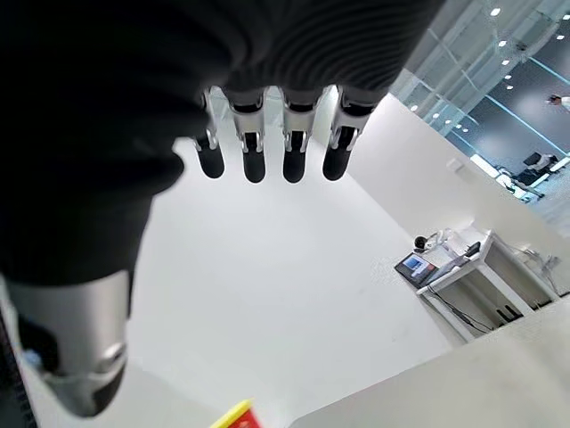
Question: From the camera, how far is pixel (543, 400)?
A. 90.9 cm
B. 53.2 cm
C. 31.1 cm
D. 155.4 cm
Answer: C

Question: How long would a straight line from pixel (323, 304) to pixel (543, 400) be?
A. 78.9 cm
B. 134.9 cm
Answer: A

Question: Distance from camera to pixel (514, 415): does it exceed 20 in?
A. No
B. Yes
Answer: A

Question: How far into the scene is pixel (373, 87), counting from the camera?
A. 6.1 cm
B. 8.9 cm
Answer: B

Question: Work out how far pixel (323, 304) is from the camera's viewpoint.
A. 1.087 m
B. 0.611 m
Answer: A

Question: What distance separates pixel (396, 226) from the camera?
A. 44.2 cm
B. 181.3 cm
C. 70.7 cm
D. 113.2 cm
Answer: B

